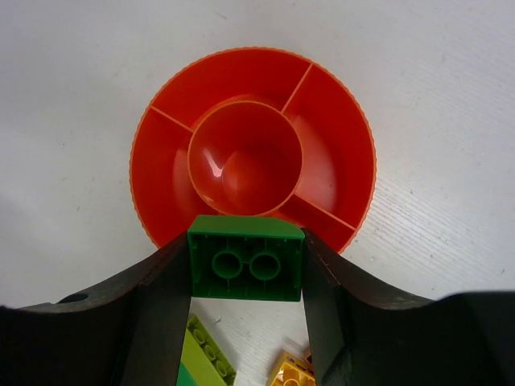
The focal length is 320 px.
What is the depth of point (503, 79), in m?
0.276
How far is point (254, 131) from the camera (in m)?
0.210
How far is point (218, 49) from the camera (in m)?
0.294
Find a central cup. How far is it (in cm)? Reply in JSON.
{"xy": [226, 168], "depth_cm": 25.7}
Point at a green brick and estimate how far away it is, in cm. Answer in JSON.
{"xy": [245, 257], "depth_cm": 13.0}
